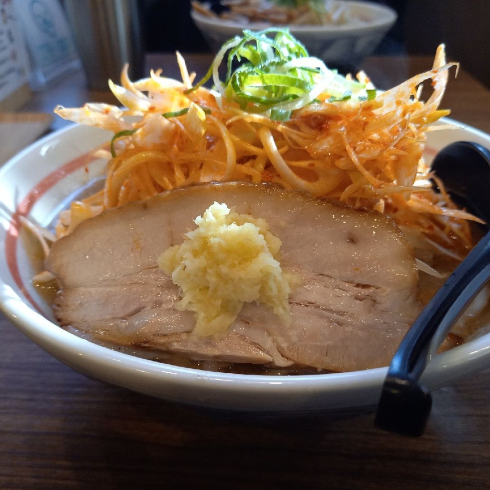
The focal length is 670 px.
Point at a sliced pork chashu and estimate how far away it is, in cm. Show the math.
Location: (313, 247)
Endpoints: (46, 265), (416, 291)
Apparent size = √((416 - 46)² + (291 - 265)²) = 371 px
Actual size ≈ 12.8 cm
Distance from the camera = focal length × actual size / apparent size = 670 × 12.8 / 371 = 23.1 cm
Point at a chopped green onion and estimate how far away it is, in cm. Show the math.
Location: (276, 76)
Endpoints: (211, 65), (374, 90)
Apparent size = √((374 - 211)² + (90 - 65)²) = 165 px
Actual size ≈ 6.5 cm
Distance from the camera = focal length × actual size / apparent size = 670 × 6.5 / 165 = 26.4 cm
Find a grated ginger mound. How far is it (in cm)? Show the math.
Location: (227, 269)
Endpoints: (160, 256), (287, 281)
Apparent size = √((287 - 160)² + (281 - 256)²) = 129 px
Actual size ≈ 4.1 cm
Distance from the camera = focal length × actual size / apparent size = 670 × 4.1 / 129 = 21.3 cm
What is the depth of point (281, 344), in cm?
21.3
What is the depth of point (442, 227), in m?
0.272
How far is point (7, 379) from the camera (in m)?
0.244
